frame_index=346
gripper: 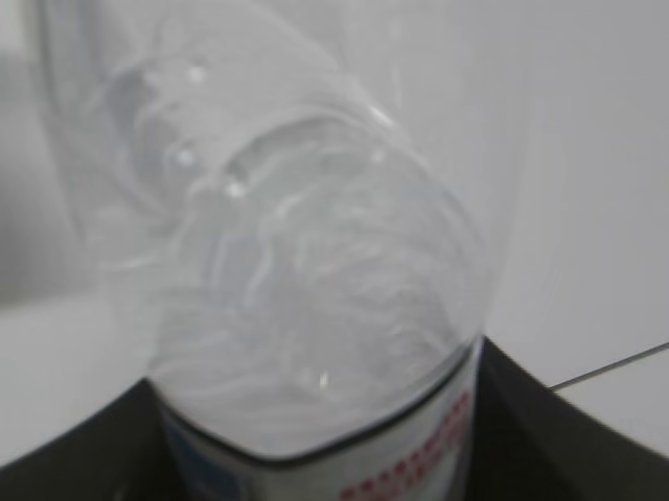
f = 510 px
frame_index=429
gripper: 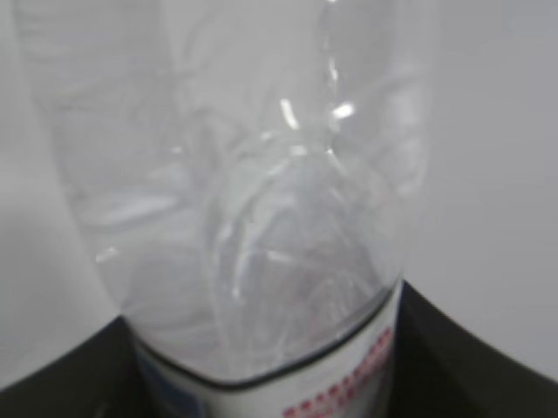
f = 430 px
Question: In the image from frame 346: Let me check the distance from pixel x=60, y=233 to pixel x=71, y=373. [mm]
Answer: Roughly 69 millimetres in a straight line.

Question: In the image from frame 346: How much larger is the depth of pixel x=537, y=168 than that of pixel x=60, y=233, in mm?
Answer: It's 77 millimetres deeper.

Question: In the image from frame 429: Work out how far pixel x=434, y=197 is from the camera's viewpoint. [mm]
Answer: Around 307 millimetres.

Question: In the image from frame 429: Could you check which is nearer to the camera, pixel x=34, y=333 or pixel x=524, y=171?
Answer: The closer one is pixel x=34, y=333.

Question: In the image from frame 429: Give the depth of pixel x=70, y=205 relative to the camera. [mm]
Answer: Close to 259 millimetres.

